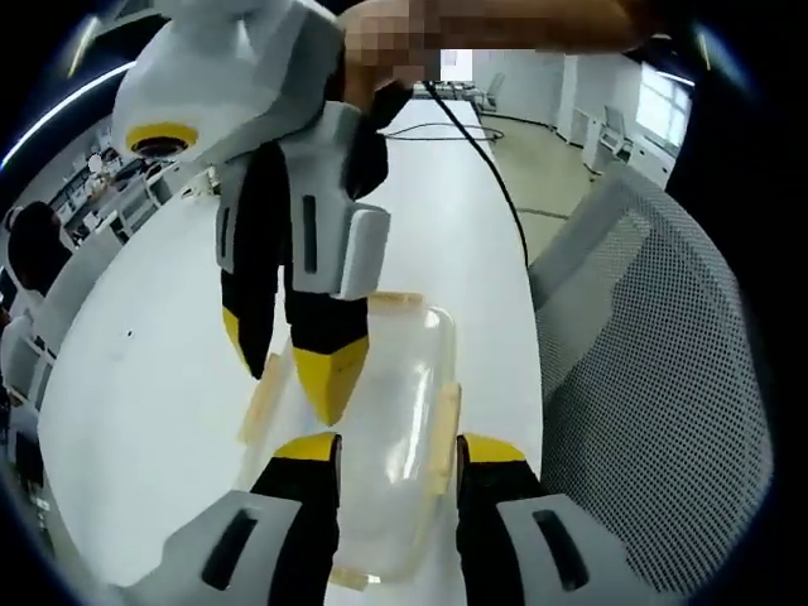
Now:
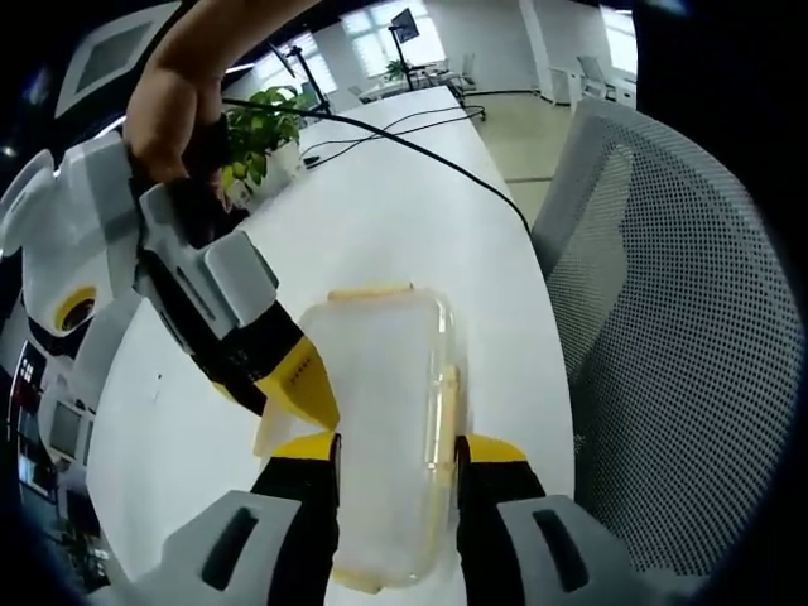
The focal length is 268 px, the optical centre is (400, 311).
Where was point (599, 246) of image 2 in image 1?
[592, 296]
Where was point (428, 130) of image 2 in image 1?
[443, 143]
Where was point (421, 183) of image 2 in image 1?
[431, 194]
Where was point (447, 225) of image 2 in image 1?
[452, 242]
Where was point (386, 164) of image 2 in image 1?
[399, 167]
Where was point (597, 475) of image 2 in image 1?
hidden
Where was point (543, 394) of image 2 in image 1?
[520, 420]
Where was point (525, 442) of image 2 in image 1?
hidden
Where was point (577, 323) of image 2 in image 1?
[557, 360]
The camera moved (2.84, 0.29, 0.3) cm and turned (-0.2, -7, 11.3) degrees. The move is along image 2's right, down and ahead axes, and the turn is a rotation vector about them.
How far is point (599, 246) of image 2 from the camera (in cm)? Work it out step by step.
Same point in image 1: (592, 296)
Lens distortion: too large to triangulate
Estimated depth ≈ 18.1 cm
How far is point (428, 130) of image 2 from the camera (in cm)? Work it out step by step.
Same point in image 1: (443, 143)
Lens distortion: too large to triangulate
Estimated depth ≈ 58.5 cm
